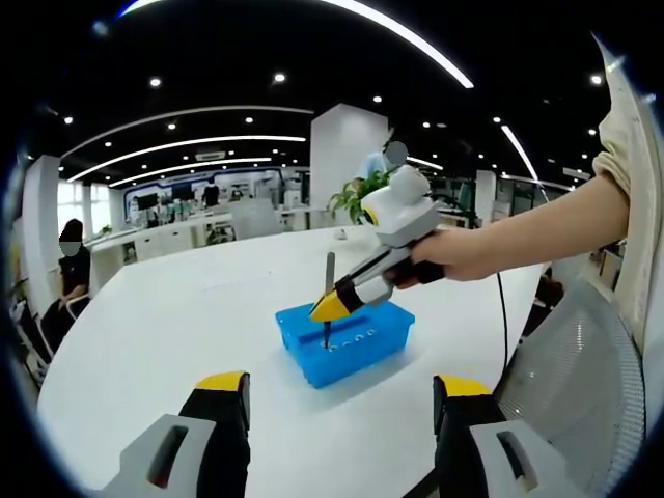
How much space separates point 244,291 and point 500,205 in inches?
226.02

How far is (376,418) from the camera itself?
7.71 inches

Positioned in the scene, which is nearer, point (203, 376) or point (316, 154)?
point (203, 376)

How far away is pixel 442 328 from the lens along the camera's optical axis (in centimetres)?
35.5

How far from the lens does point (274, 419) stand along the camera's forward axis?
7.44 inches

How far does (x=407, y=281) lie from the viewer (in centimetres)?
24.5

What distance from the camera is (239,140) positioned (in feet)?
13.406

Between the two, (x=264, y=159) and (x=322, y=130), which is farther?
(x=264, y=159)

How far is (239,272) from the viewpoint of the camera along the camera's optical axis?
2.009 feet

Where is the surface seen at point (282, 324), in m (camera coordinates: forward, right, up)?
(0.278, -0.081, -0.071)

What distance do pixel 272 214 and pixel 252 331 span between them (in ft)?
5.605

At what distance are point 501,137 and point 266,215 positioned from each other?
4372 millimetres

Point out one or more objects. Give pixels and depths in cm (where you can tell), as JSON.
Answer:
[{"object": "table", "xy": [157, 332]}, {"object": "container", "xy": [342, 348], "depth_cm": 23.3}]

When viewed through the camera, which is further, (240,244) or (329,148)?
(329,148)

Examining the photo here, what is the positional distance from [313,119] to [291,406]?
14.376 ft

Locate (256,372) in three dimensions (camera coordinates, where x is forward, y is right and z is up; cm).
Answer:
(25.5, -11.7, -13.7)

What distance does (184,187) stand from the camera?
396.4cm

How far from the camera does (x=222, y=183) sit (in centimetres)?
432.8
